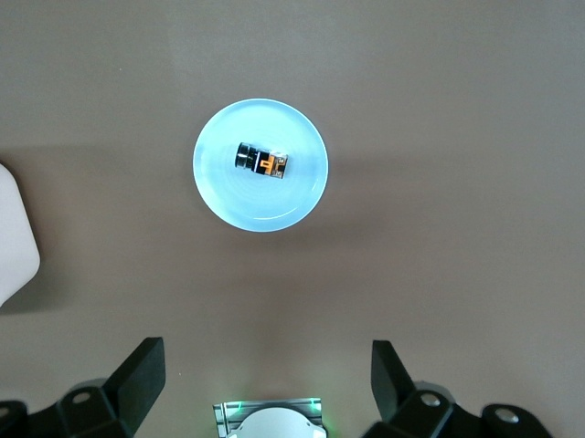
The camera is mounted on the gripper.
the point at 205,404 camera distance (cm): 64.2
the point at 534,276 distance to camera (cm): 57.4
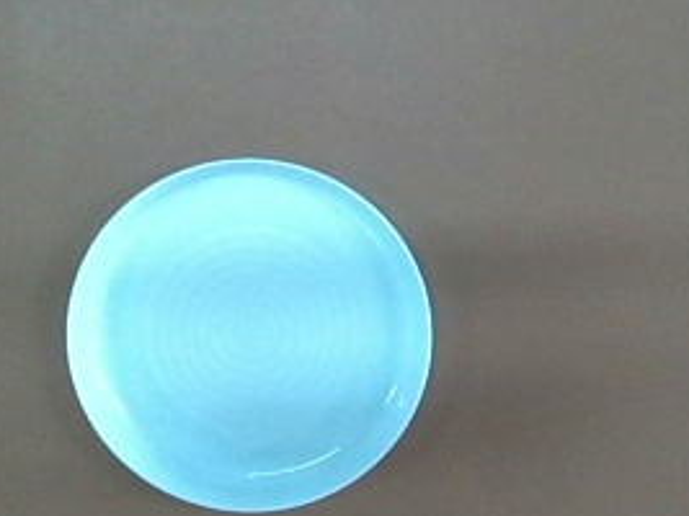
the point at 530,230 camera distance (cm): 52.4
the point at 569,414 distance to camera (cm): 54.1
